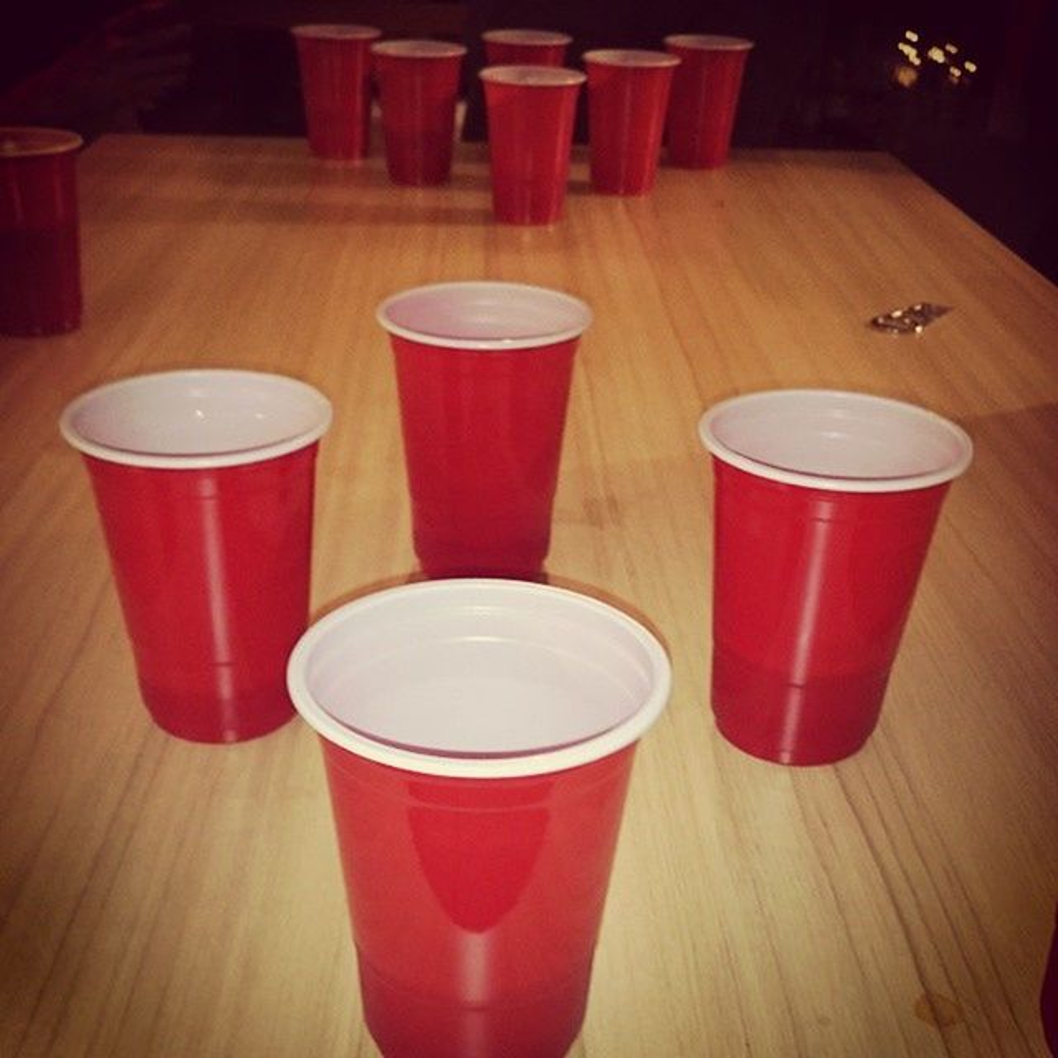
### Figure out whether the red plastic cup near [205, 536] or the white cup rim near [483, 764] is nearer the camera.
The white cup rim.

### I need the actual distance from the red plastic cup near [205, 536] to the white cup rim near [483, 764], not the on-screen one.
17.0 cm.

### How much does the red plastic cup near [205, 536] measure along its longest side?
12.4 cm.

### Whats the length of the white cup rim near [483, 764]
9.9 cm.

